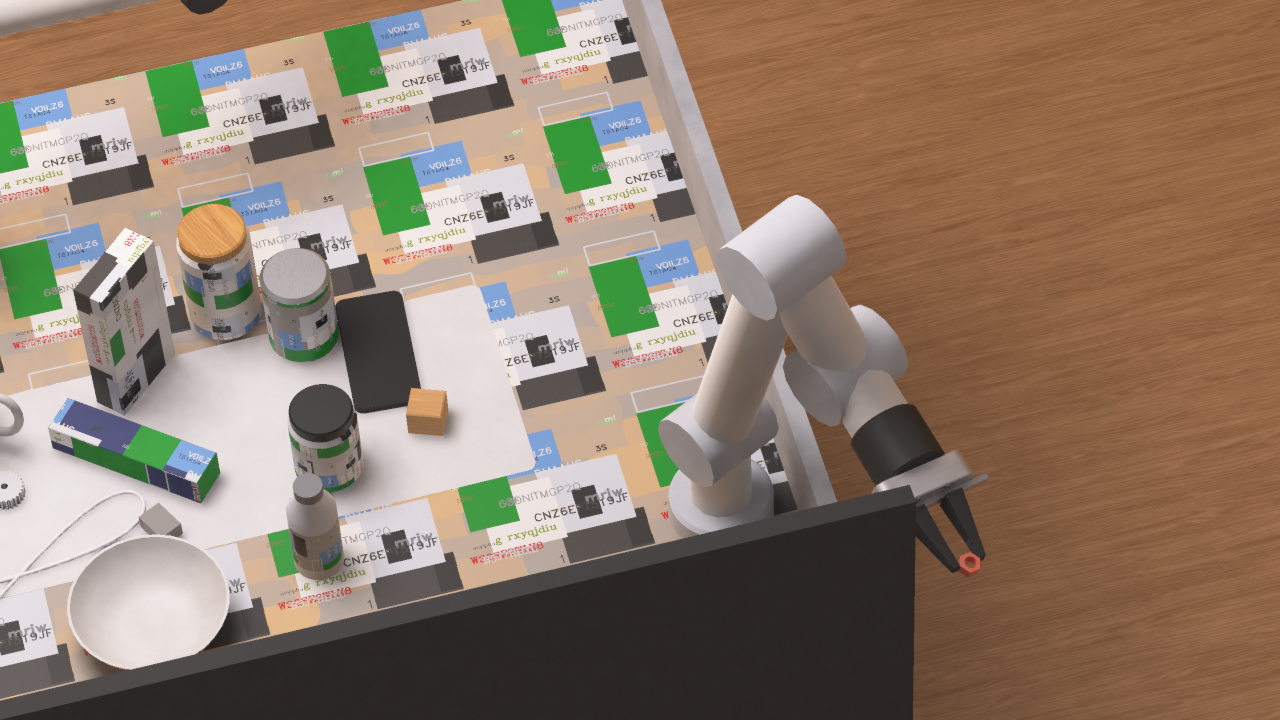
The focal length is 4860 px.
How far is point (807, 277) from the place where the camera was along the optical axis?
14.833ft

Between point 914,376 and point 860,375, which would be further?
point 914,376

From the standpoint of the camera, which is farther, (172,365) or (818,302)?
(172,365)

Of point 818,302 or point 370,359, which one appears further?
point 370,359

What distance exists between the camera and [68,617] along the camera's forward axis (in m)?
4.907

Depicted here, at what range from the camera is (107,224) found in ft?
17.283

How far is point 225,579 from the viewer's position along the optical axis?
4.927 m

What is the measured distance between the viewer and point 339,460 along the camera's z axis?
16.398 feet

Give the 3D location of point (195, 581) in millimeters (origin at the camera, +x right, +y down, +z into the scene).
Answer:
(-454, 226, 4962)

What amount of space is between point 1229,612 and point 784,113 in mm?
933

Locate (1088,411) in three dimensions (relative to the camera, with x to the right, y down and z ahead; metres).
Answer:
(0.547, 0.063, 5.925)

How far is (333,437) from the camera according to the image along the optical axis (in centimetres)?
496.9

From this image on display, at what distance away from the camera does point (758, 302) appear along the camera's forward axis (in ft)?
14.879

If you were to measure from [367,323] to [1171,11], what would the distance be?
1.558 metres

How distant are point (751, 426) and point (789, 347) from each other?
45.58 inches

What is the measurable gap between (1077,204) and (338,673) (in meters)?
1.962

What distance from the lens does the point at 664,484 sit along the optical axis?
503.4 cm

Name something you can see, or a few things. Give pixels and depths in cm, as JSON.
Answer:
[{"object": "bowl", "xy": [148, 601], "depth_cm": 496.6}, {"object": "nut", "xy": [973, 560], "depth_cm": 462.3}]
